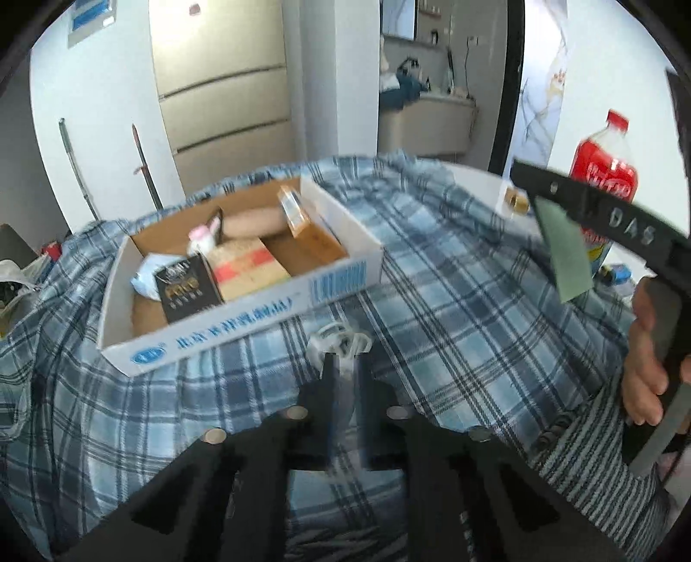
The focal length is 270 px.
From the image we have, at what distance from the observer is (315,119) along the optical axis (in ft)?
4.21

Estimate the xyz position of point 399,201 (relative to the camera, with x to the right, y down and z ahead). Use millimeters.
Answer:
(69, -117, 324)

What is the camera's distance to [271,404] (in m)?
0.16

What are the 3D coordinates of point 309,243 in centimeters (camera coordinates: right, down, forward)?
(-3.1, -4.2, 22.5)

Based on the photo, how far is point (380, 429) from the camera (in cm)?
7.5

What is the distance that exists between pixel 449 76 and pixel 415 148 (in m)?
0.84

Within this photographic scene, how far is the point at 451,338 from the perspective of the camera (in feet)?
0.63

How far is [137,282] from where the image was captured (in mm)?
202

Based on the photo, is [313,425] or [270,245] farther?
[270,245]

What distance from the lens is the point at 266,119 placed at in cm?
88.8

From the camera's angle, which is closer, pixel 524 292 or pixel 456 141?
pixel 524 292

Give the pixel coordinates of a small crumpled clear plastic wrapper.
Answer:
[341, 341]

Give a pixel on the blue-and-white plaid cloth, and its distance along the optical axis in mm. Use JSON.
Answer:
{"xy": [454, 293], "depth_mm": 225}

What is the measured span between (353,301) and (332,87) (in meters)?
1.27

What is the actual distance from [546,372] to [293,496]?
8.02 inches

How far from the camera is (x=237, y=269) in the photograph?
0.696 feet

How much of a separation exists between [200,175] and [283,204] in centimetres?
94.1

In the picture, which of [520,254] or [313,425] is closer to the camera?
[313,425]

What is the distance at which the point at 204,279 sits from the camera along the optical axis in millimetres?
191
